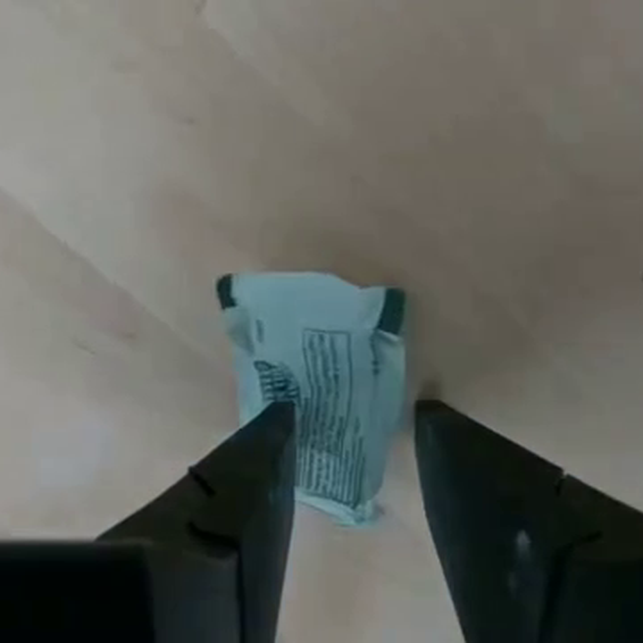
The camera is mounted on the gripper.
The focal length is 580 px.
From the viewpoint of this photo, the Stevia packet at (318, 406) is 0.10 m away.
